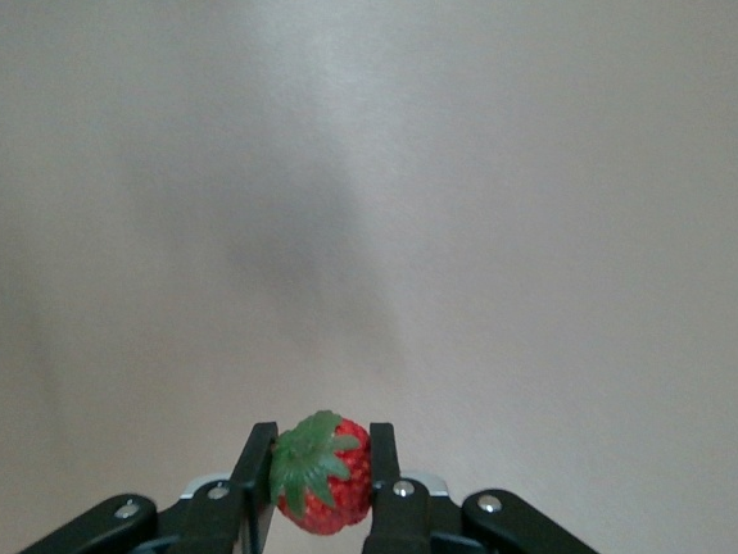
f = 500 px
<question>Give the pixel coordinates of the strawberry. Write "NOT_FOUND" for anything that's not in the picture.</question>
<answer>(x=321, y=472)</answer>
